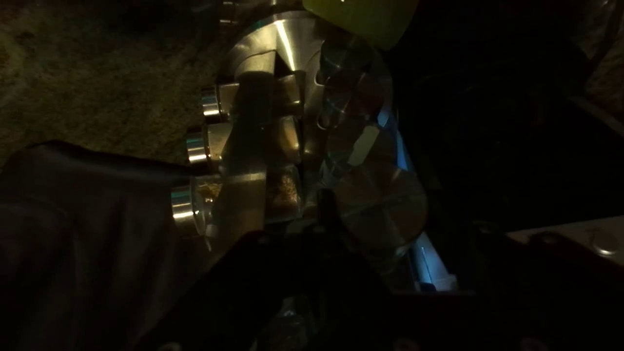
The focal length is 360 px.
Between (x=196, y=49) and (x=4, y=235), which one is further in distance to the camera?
(x=4, y=235)

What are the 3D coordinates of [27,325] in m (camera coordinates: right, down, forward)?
(-0.396, 0.206, 0.494)

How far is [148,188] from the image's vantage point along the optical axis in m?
0.49

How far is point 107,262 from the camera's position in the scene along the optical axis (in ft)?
1.65

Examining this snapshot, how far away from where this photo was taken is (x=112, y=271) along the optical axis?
1.625ft

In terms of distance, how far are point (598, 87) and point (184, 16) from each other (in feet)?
1.57

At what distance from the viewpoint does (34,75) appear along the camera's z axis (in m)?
0.38

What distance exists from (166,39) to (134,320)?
1.140 ft

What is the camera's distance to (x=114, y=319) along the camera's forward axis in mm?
467

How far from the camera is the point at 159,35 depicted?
35.5 centimetres

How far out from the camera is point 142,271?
485 millimetres

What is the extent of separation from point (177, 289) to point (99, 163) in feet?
0.63

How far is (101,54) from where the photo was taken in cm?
36.5

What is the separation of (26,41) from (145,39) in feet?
0.37

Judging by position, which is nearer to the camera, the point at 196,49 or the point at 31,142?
the point at 196,49

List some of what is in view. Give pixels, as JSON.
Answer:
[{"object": "clear bottle", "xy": [390, 196]}]

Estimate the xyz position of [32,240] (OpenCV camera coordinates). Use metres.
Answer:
(-0.419, 0.094, 0.533)
